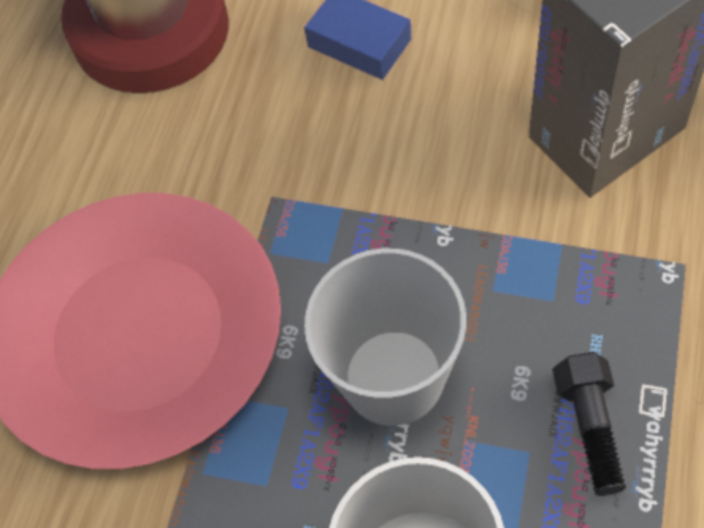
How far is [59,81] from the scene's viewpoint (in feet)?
2.717

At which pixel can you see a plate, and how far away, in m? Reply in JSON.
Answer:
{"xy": [129, 330], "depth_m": 0.727}

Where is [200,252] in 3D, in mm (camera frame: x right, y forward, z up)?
(-100, 742, 8)

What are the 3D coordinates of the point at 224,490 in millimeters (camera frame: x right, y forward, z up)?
(-76, 678, -136)

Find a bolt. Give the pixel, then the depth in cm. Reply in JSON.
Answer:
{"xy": [592, 416], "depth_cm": 65.0}

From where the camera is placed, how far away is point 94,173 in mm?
789

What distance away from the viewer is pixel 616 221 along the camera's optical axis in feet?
2.414

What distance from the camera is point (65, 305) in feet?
2.424

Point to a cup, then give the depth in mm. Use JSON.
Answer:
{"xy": [387, 332], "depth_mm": 708}

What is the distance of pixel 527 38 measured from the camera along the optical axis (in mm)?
812

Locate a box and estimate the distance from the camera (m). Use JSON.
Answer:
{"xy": [359, 34], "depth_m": 0.795}

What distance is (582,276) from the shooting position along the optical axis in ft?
2.359

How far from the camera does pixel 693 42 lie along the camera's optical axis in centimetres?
65.3

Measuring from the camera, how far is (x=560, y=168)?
0.757 meters
